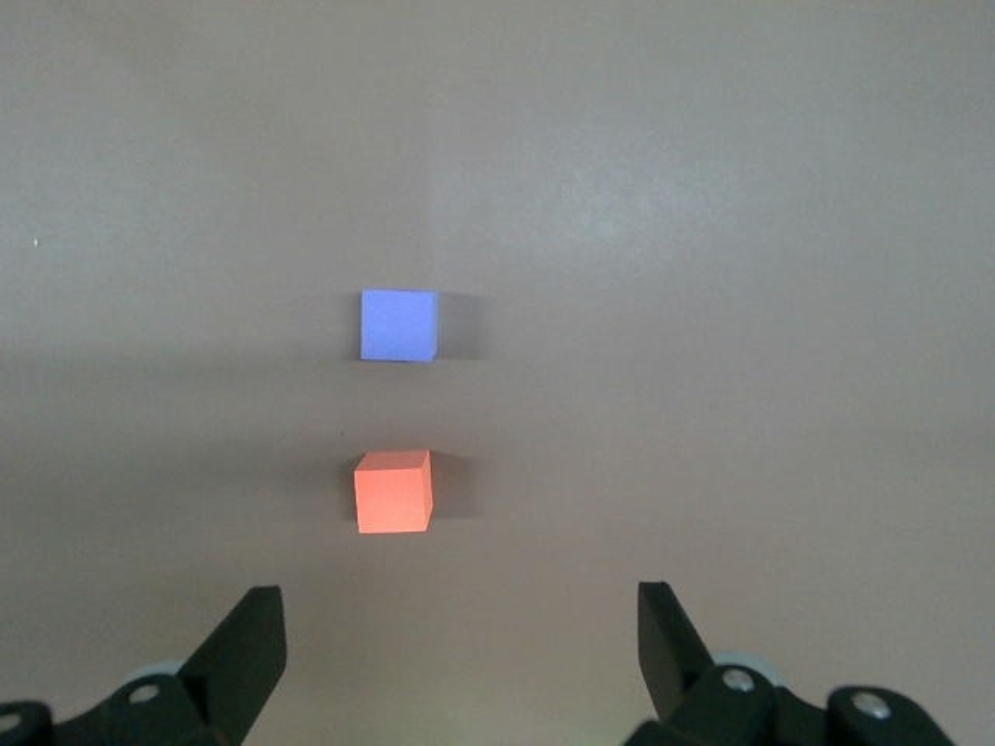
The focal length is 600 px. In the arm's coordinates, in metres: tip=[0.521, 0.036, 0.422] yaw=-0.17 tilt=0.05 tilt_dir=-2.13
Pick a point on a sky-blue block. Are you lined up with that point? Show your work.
Sky-blue block: pixel (398, 317)
Spot straight below the gripper: (493, 367)
Gap right in the picture ≈ -0.078 m
Gap up in the picture ≈ 0.053 m
Picture right, in the arm's axes = (cos(yaw), sin(yaw)) = (cos(-0.17), sin(-0.17)) = (0.986, -0.169)
Picture up, in the arm's axes = (-sin(yaw), cos(yaw)) = (0.169, 0.986)
Move = gap right × picture right + gap up × picture up = -0.078 × (0.986, -0.169) + 0.053 × (0.169, 0.986) = (-0.068, 0.065) m
Goal = tip + move = (0.521, 0.036) + (-0.068, 0.065) = (0.453, 0.101) m
Distance to move = √((-0.068)² + 0.065²) = 0.094 m
Lined up (within 0.02 m)? 0.094 ≥ 0.02, so no
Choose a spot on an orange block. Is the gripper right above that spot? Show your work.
Orange block: pixel (392, 477)
Spot straight below the gripper: (493, 367)
Gap right in the picture ≈ -0.090 m
Gap up in the picture ≈ -0.090 m
Picture right, in the arm's axes = (cos(yaw), sin(yaw)) = (cos(-0.17), sin(-0.17)) = (0.986, -0.169)
Picture up, in the arm's axes = (-sin(yaw), cos(yaw)) = (0.169, 0.986)
Move = gap right × picture right + gap up × picture up = -0.090 × (0.986, -0.169) + (-0.090) × (0.169, 0.986) = (-0.104, -0.074) m
Goal = tip + move = (0.521, 0.036) + (-0.104, -0.074) = (0.417, -0.038) m
Distance to move = √((-0.104)² + (-0.074)²) = 0.128 m
Lined up (within 0.02 m)? 0.128 ≥ 0.02, so no
